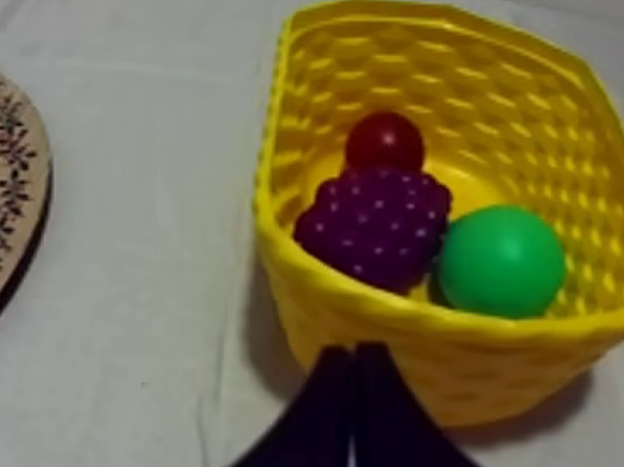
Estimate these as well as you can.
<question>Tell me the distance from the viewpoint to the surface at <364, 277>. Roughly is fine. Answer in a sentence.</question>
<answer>Its depth is about 0.31 meters.</answer>
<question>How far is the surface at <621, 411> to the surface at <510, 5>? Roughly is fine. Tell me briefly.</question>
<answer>Somewhere around 0.45 meters.</answer>
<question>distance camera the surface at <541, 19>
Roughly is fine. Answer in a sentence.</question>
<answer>It's about 0.61 meters away.</answer>
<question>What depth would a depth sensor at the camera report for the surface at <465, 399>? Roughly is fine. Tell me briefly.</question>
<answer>Around 0.26 meters.</answer>
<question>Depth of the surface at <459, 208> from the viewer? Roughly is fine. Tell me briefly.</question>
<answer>Approximately 0.40 meters.</answer>
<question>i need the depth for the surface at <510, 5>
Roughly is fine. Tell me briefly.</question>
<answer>Somewhere near 0.62 meters.</answer>
